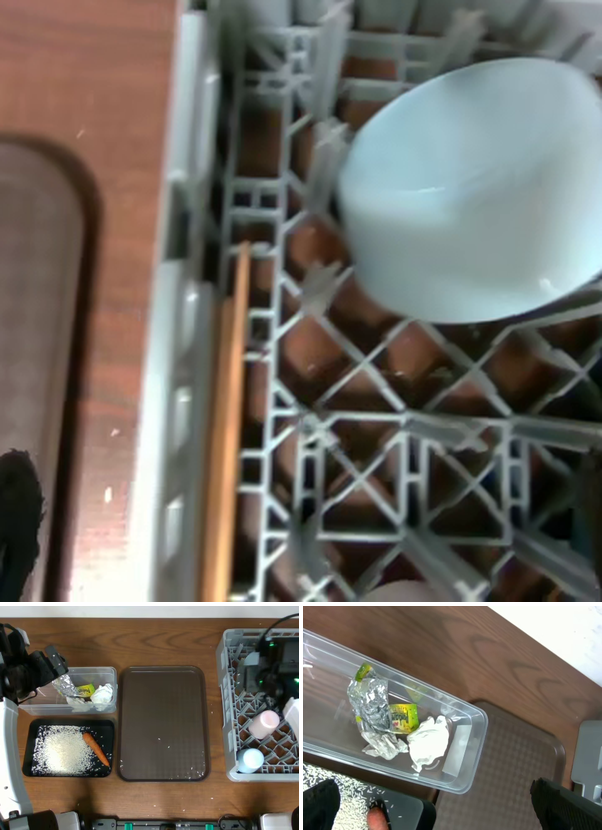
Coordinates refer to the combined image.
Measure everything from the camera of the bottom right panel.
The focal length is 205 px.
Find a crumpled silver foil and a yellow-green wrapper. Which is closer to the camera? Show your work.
Crumpled silver foil: at (371, 704), depth ≈ 28.0 cm
Yellow-green wrapper: at (404, 718), depth ≈ 35.4 cm
Comparison: 28.0 < 35.4
Closer: crumpled silver foil
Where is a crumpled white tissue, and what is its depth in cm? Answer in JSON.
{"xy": [429, 743], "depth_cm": 35.2}
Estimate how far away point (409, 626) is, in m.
0.395
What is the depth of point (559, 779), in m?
0.498
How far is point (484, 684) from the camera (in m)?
0.446
